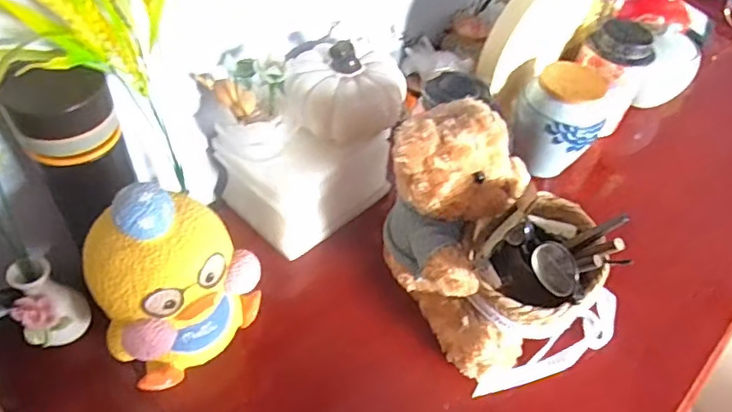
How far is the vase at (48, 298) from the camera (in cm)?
48.4
